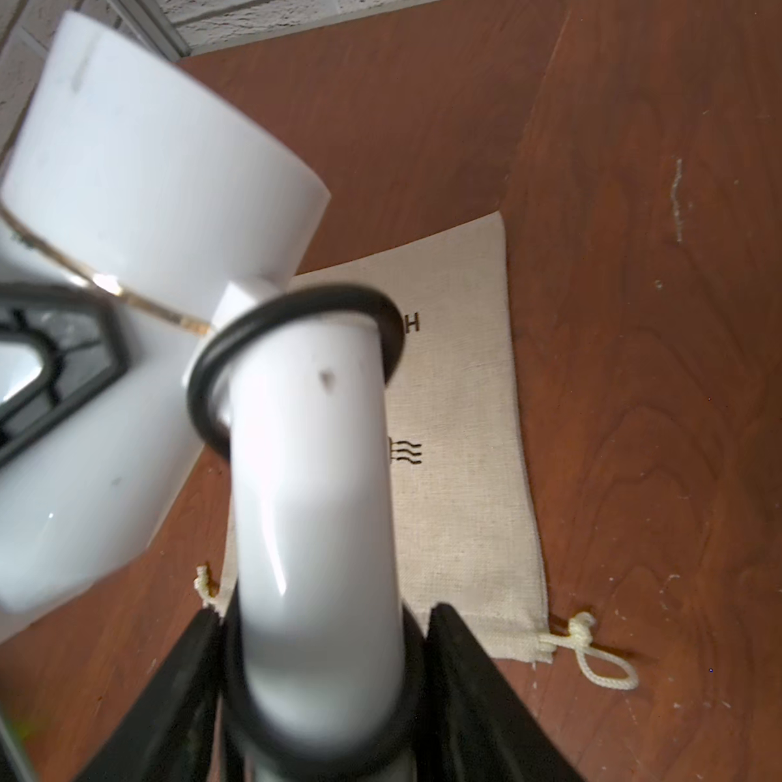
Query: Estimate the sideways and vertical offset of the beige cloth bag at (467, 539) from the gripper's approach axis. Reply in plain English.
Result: Aligning the claw with the beige cloth bag at (467, 539) in the tool frame takes 7.7 cm to the right and 9.6 cm down.
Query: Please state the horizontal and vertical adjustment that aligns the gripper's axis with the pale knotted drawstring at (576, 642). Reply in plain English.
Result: Depth aside, aligning with the pale knotted drawstring at (576, 642) needs a move of 11.8 cm to the right and 10.9 cm down.
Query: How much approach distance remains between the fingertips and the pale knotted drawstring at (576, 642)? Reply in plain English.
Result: The gripper's remaining advance to be level with the pale knotted drawstring at (576, 642) is 7.5 cm.
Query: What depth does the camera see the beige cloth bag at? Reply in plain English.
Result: Relative to the camera, the beige cloth bag sits at a depth of 24.8 cm.
